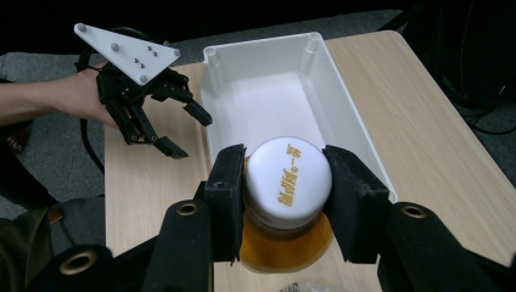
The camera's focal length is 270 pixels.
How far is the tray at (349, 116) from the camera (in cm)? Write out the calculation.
Real size: about 22.2 cm
Opposite edges: (207, 136), (358, 115)
Size in the image = sqrt((358 - 207)^2 + (136 - 115)^2) = 152 px
Depth = focal length * real size / size in the image = 270 * 22.2 / 152 = 39.4 cm
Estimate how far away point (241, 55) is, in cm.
43.7
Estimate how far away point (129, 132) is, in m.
0.298
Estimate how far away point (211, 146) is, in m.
0.394
